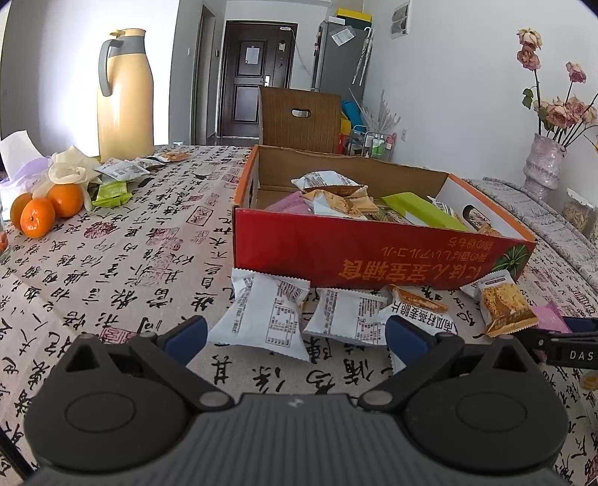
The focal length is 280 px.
- How far back from the lens is the spot at 341,284 in centimeters? Tell me briefly.
- Around 23.8 centimetres.
- What's the distance from my viewpoint to the spot at 330,348 in centimeters? Tell me briefly.
- 18.6 centimetres.
- Work out how much farther the spot at 486,123 lies from the camera than the spot at 89,327 does. (in centimeters) Tell me briefly.
- Estimated 82.4 centimetres.
- The spot at 89,327 to the spot at 341,284, how far in centimeters? Tell me briefly.
- Best guess: 21.2 centimetres.
- How far apart, point to point, are the spot at 486,123 and the spot at 330,348 in centimeters? Tell me briefly.
- About 134.6 centimetres apart.
- depth check: the spot at 347,208 vs the spot at 368,70, which is farther
Tell me briefly.
- the spot at 368,70
- Depth reading at the spot at 168,249 in centimeters? Tell me briefly.
- 26.1 centimetres or so.
- The spot at 168,249 is how far from the spot at 347,208 in centimeters? Tell me briefly.
- It comes to 17.9 centimetres.
